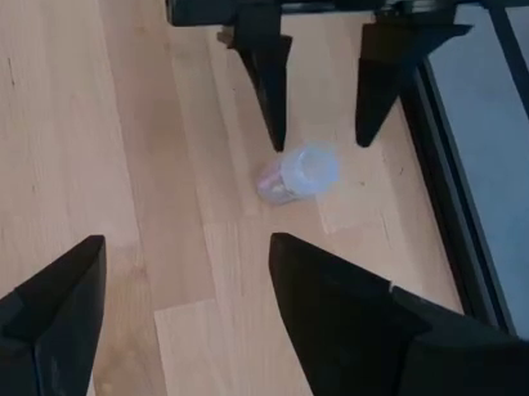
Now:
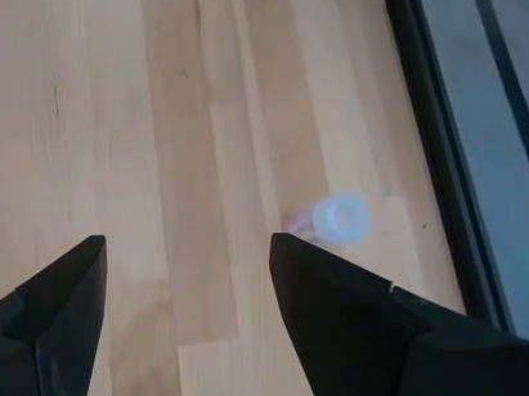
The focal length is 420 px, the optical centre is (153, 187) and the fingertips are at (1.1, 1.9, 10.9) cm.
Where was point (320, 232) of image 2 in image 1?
[292, 186]
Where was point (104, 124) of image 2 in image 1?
[64, 90]
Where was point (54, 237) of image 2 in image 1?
[21, 211]
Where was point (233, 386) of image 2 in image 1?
[213, 346]
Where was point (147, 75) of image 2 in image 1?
[105, 35]
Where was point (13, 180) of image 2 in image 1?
out of view
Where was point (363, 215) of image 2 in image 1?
[332, 164]
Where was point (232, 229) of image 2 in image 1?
[202, 189]
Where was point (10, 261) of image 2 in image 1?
out of view
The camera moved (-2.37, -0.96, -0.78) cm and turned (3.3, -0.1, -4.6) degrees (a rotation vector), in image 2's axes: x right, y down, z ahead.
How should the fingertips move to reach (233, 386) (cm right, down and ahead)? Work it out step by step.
Same point in image 1: (213, 346)
Lens distortion: small
With the camera's turn undone = (213, 346) rotated by (-3.3, 0.1, 4.6) degrees = (201, 379)
Parallax in x = 201 - 233 = -32 px
Pixels from centre = 201 - 153 = 48 px
Depth = (focal length * move right - pixels from centre * move ahead) / parallax = (420 * (-2.37) - 48 * (-0.78)) / (-32) = (-995.4 - (-37.44)) / (-32) = -957.96 / (-32) = 29.9 cm
Right of the camera: about 5.8 cm
Down from the camera: about 14.3 cm
From the fingertips = (right, down, depth) - fingertips = (5.8, 14.3, 29.9) - (1.1, 1.9, 10.9) = (4.7, 12.4, 19.0) cm
Between the fingers? no
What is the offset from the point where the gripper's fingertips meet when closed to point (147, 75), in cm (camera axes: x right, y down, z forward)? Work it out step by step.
Same point in image 1: (105, 35)
Lens distortion: small
With the camera's turn undone = (105, 35) rotated by (-3.3, 0.1, 4.6) degrees = (118, 59)
Parallax in x = 118 - 147 = -29 px
Pixels from centre = 118 - 153 = -35 px
Depth = (focal length * move right - pixels from centre * move ahead) / parallax = (420 * (-2.37) - (-35) * (-0.78)) / (-29) = (-995.4 - 27.3) / (-29) = -1022.7 / (-29) = 35.3 cm
Right of the camera = (x - centre x) * depth / focal length = (147 - 153) * 35.3 / 420 = -0.5 cm
Down from the camera = (y - centre y) * depth / focal length = (75 - 187) * 35.3 / 420 = -9.4 cm
From the fingertips = (right, down, depth) - fingertips = (-0.5, -9.4, 35.3) - (1.1, 1.9, 10.9) = (-1.6, -11.3, 24.4) cm
Between the fingers? no
